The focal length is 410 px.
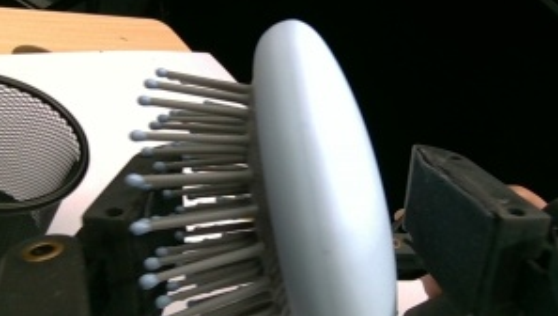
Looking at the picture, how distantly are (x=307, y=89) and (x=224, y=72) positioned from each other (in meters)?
0.54

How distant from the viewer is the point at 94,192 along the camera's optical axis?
32.5 cm

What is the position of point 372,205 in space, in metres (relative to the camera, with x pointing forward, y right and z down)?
(0.088, 0.020, 0.010)

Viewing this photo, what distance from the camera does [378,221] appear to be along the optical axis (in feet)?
0.30

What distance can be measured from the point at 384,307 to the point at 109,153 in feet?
1.08

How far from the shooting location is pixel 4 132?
238 millimetres

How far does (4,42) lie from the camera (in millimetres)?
404

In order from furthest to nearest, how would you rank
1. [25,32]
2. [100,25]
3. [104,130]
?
[100,25]
[25,32]
[104,130]

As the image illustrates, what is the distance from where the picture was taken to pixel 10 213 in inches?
6.91

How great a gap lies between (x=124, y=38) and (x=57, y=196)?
396 mm

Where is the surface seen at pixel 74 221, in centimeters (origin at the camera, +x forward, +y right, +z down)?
(29.7, -15.2, 4.7)

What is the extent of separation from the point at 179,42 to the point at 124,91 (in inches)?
8.43

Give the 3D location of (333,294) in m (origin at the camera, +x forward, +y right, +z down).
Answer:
(0.071, 0.010, 0.024)

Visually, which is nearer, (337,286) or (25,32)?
(337,286)

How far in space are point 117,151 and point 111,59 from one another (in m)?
0.14

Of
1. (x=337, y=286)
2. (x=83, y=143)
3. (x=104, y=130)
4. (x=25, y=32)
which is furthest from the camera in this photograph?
(x=25, y=32)

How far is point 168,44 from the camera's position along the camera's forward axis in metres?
0.59

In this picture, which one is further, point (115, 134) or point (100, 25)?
point (100, 25)

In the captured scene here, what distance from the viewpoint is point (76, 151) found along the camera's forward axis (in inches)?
8.75

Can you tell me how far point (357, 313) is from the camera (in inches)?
2.91

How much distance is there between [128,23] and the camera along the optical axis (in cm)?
56.8

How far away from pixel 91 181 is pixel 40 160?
88 mm
